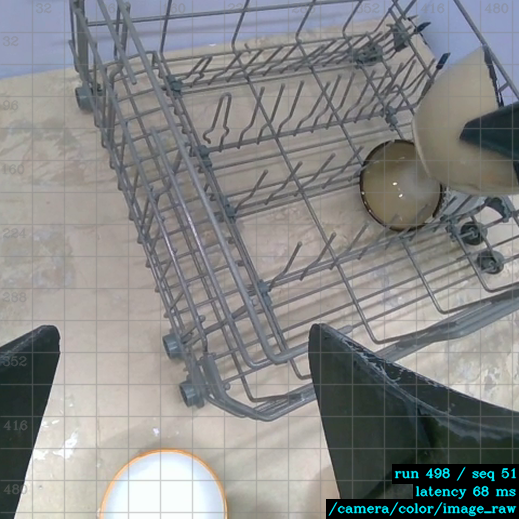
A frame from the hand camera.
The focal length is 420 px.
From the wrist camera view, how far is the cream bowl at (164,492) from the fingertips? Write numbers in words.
thirteen inches
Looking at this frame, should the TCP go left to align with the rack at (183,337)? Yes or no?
yes
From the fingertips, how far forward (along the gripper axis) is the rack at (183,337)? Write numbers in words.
six inches
